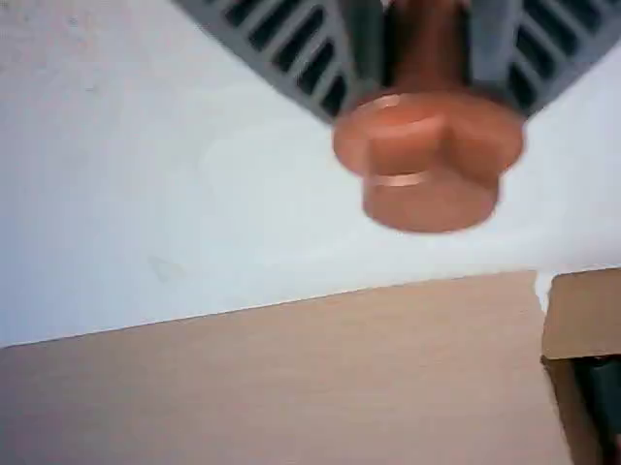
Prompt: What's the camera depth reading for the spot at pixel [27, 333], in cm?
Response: 22.4

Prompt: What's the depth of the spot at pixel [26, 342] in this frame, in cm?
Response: 22.2

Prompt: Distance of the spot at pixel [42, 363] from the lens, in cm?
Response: 21.9

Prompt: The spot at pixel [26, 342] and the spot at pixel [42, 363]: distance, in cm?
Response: 1.4

